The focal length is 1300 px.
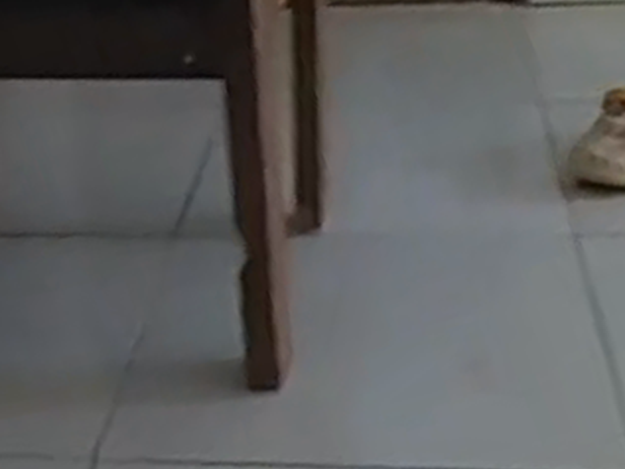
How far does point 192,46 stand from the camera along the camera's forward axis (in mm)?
945

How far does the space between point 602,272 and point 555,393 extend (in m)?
0.230

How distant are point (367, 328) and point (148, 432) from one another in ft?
0.766

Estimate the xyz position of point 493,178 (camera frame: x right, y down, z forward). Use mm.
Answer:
(200, -63, 1469)

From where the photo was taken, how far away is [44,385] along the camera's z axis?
3.547 feet

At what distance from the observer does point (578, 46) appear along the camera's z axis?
2004 mm

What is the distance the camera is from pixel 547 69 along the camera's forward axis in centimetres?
191.6

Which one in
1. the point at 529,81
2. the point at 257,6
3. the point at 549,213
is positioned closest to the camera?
the point at 257,6

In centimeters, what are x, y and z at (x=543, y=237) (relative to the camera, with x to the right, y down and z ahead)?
(22.8, 0.2, 132.3)

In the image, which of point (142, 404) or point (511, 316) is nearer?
point (142, 404)

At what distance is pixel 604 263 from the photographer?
4.192 ft

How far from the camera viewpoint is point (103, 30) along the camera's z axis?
0.967 meters

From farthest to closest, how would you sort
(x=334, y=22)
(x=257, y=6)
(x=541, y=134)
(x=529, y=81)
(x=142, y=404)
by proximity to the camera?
(x=334, y=22) > (x=529, y=81) > (x=541, y=134) > (x=142, y=404) > (x=257, y=6)

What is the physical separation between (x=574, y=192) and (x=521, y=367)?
36.0 centimetres

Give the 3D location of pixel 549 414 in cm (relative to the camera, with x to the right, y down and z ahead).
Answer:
(18.1, 13.8, 103.1)

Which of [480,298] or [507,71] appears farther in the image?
[507,71]

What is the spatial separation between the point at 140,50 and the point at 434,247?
0.455 meters

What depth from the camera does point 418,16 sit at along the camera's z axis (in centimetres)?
206.3

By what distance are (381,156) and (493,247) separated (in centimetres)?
31.1

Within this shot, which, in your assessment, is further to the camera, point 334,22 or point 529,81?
point 334,22

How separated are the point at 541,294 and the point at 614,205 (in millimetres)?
205

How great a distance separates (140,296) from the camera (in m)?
1.217

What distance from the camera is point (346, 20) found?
6.591 ft
